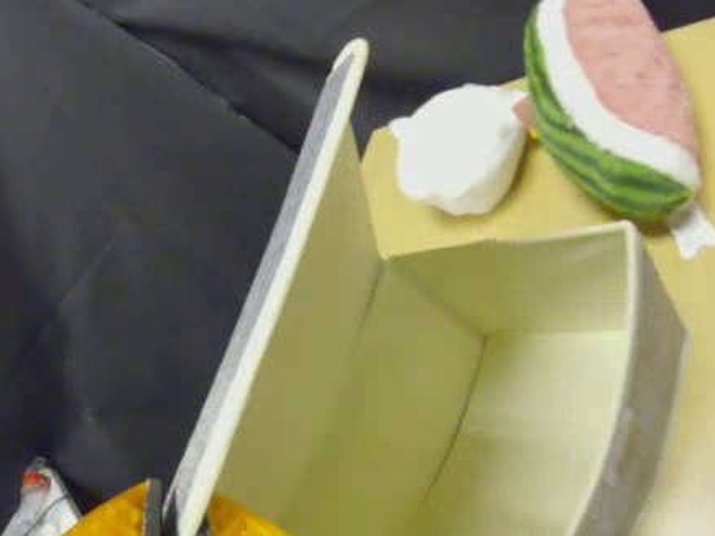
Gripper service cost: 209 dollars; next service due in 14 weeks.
Q: Guess how far the storage box at (526, 418) is from the lens. A rough figure will do. Tell me briefly.
A: Maybe 0.42 m.
Q: The white plush at (461, 150) is how far from the camera? A rough figure will do. Tell me briefly.
A: 0.54 m from the camera.
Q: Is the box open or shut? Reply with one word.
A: Open
Q: Note to self: check how much farther point (150, 125) is from the camera than point (605, 180). A rough figure will do. Tell me briefly.
A: Looks like 0.50 m.
Q: Could you estimate how far the watermelon-slice plush at (617, 106) is from the camera? A rough figure will do. Answer in a sentence.
A: The camera is 0.39 m from the watermelon-slice plush at (617, 106).
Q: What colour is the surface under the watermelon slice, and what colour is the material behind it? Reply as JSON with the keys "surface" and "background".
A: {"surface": "tan", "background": "black"}
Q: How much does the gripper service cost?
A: 209 dollars
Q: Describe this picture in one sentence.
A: A gripper with orange fingers is at the edge of an open, cream-lined box, with a soft watermelon slice and a rounded white object lying beyond it on a tan surface.
